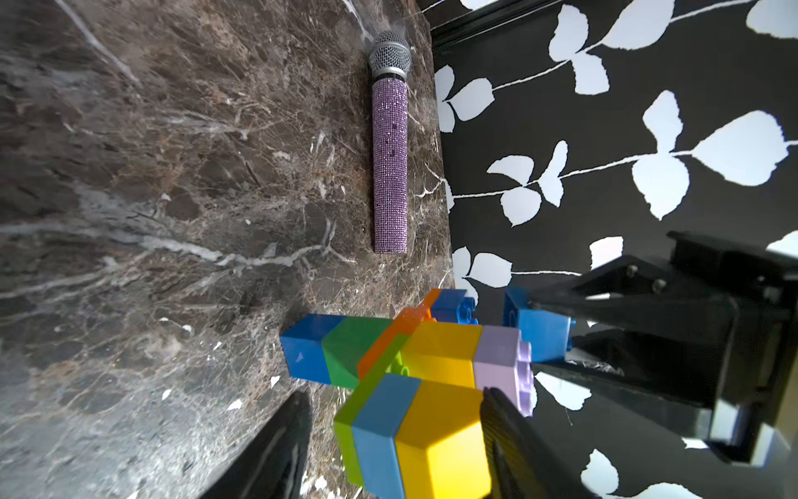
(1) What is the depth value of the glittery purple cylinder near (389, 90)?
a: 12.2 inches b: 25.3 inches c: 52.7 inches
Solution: a
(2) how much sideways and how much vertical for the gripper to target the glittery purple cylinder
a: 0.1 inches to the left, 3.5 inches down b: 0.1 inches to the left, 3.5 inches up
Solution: b
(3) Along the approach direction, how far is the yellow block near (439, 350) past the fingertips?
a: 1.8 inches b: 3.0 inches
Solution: a
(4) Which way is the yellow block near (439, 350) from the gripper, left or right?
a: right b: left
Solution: a
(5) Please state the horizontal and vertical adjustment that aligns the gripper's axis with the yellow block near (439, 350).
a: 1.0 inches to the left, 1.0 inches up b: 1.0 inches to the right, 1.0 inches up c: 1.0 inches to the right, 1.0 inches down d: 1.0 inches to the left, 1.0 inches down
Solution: c
